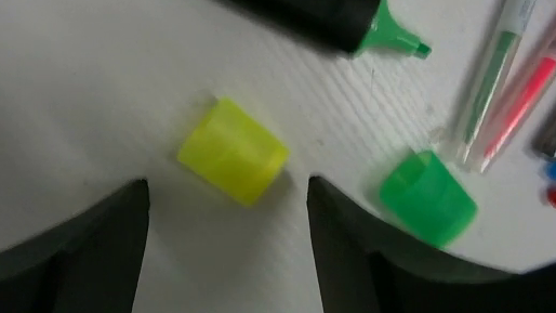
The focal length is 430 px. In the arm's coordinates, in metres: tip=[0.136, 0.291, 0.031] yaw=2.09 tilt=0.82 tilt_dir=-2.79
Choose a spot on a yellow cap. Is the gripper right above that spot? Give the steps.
Yellow cap: pixel (230, 151)
Going straight down, the gripper lands at: (228, 185)
Error right in the image ≈ 0.001 m
Error up in the image ≈ 0.012 m
Image right, in the arm's axes = (cos(yaw), sin(yaw)) = (cos(2.09), sin(2.09)) = (-0.496, 0.868)
Image up, in the arm's axes = (-sin(yaw), cos(yaw)) = (-0.868, -0.496)
Move = error right × image right + error up × image up = 0.001 × (-0.496, 0.868) + 0.012 × (-0.868, -0.496) = (-0.011, -0.005) m
Goal = tip + move = (0.136, 0.291) + (-0.011, -0.005) = (0.125, 0.286) m
Distance to move = √((-0.011)² + (-0.005)²) = 0.012 m
Lined up (within 0.02 m)? 0.012 < 0.02, so yes
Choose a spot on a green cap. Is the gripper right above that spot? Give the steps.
Green cap: pixel (420, 192)
Going straight down, the gripper lands at: (228, 185)
Error right in the image ≈ 0.072 m
Error up in the image ≈ -0.005 m
Image right, in the arm's axes = (cos(yaw), sin(yaw)) = (cos(2.09), sin(2.09)) = (-0.496, 0.868)
Image up, in the arm's axes = (-sin(yaw), cos(yaw)) = (-0.868, -0.496)
Move = error right × image right + error up × image up = 0.072 × (-0.496, 0.868) + (-0.005) × (-0.868, -0.496) = (-0.031, 0.065) m
Goal = tip + move = (0.136, 0.291) + (-0.031, 0.065) = (0.105, 0.356) m
Distance to move = √((-0.031)² + 0.065²) = 0.072 m
Lined up (within 0.02 m)? 0.072 ≥ 0.02, so no
